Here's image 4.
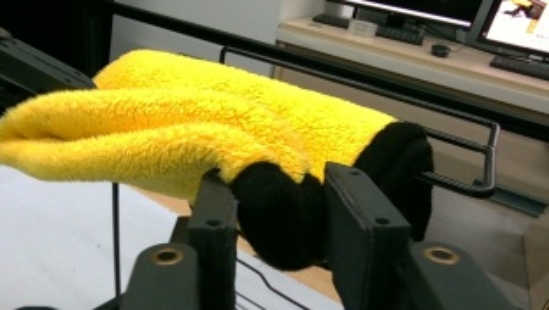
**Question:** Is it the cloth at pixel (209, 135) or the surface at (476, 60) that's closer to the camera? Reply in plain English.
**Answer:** The cloth at pixel (209, 135) is closer to the camera.

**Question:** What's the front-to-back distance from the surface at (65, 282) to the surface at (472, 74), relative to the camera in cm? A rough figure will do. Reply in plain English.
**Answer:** 85 cm more distance.

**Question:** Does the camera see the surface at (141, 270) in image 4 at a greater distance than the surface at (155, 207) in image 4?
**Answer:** No.

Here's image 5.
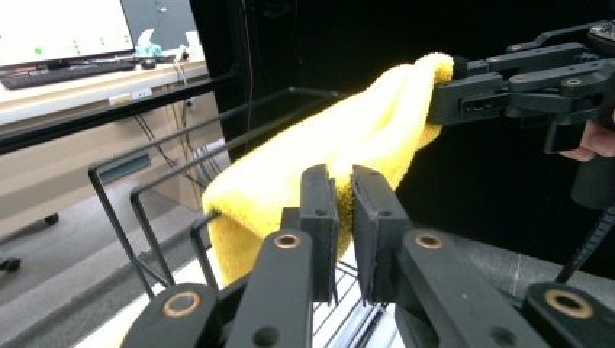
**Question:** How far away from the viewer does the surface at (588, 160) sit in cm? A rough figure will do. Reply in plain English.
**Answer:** About 20 cm from the camera.

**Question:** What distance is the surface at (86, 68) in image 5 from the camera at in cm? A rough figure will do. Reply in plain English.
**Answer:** It's 130 cm away.

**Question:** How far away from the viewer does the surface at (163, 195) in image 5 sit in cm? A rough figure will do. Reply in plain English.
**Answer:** I'd estimate 181 cm.

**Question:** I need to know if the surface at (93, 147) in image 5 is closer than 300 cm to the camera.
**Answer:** Yes.

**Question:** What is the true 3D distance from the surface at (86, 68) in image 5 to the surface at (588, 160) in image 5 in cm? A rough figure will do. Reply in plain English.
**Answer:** Just about 162 cm.

